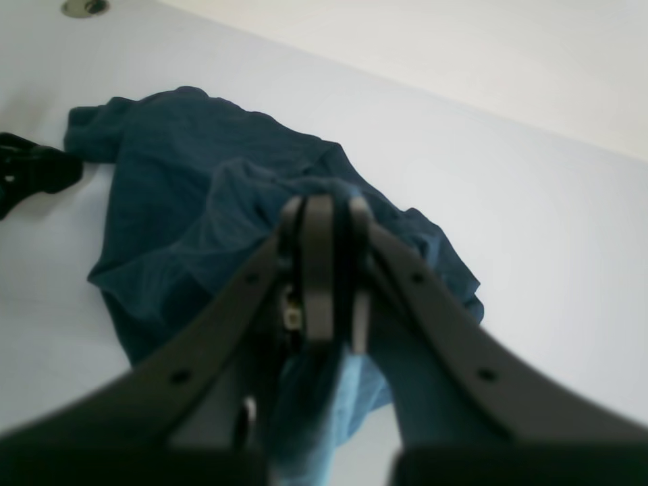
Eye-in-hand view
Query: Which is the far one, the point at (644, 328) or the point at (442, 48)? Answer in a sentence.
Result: Given the point at (644, 328) and the point at (442, 48), the farther one from the lens is the point at (442, 48).
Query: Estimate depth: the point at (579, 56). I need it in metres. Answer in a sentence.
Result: In this image, the depth of the point at (579, 56) is roughly 0.441 m.
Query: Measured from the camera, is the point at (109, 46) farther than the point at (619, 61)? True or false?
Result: true
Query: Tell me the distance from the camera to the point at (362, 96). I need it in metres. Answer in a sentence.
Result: Seen from the camera, the point at (362, 96) lies at a depth of 0.503 m.
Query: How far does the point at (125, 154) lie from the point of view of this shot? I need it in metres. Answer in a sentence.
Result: In camera coordinates, the point at (125, 154) has a depth of 0.352 m.
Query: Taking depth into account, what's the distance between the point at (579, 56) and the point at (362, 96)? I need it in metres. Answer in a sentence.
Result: The vector from the point at (579, 56) to the point at (362, 96) has a length of 0.271 m.
